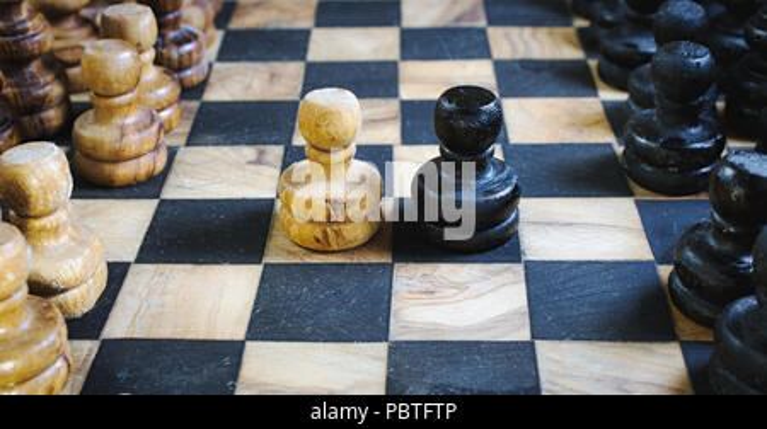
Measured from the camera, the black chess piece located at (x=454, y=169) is 13.8 inches away.
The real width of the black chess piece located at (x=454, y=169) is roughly 1.1 inches.
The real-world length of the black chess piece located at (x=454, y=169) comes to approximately 1.8 inches.
